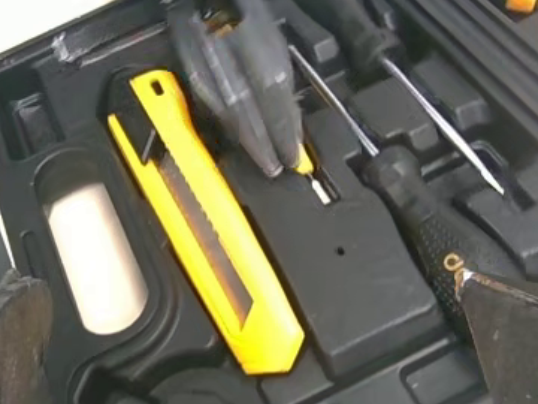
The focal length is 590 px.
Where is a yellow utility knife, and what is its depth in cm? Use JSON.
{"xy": [174, 168], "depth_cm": 22.4}
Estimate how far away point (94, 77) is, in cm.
26.3
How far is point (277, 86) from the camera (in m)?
0.202
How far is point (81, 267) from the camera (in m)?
0.231
